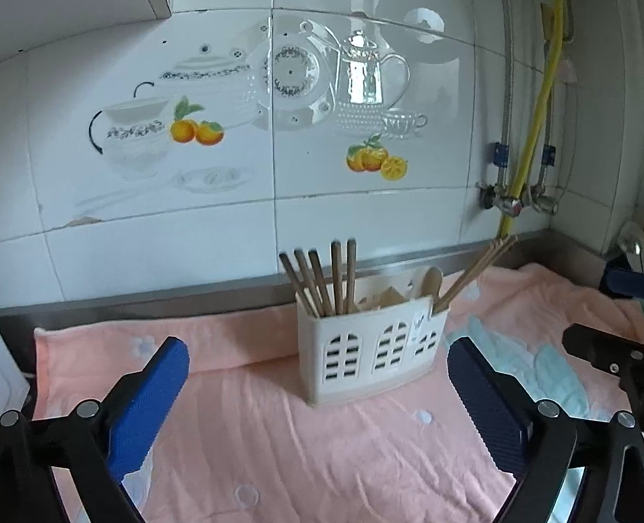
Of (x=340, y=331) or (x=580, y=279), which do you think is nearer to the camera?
(x=340, y=331)

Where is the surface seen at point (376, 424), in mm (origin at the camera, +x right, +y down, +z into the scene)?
(66, 197, 353)

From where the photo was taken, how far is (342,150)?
0.41 metres

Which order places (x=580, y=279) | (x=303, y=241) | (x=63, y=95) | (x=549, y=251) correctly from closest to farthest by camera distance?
1. (x=63, y=95)
2. (x=303, y=241)
3. (x=580, y=279)
4. (x=549, y=251)

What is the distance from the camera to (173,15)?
0.875 ft

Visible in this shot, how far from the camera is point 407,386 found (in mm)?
407

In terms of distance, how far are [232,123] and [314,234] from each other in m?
0.19

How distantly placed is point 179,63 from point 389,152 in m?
0.31

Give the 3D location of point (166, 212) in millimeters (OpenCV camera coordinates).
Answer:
(-195, -61, 369)

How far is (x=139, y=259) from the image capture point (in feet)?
1.25

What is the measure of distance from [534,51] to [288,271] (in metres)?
0.64

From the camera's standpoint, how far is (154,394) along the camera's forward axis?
0.271 feet

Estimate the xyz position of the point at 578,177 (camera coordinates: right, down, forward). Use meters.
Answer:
(0.579, -0.181, 0.540)

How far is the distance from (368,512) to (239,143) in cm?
43.4

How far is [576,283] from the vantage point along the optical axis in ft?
1.87

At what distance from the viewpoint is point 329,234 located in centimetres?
46.0

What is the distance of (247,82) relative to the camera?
1.101ft

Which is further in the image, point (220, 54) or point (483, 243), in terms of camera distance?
point (483, 243)

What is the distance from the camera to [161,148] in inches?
13.17

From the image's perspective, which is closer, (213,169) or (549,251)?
(213,169)

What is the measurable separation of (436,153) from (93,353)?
0.59 m

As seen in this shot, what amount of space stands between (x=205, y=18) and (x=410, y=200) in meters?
0.39

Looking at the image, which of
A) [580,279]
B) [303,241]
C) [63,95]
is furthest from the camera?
[580,279]
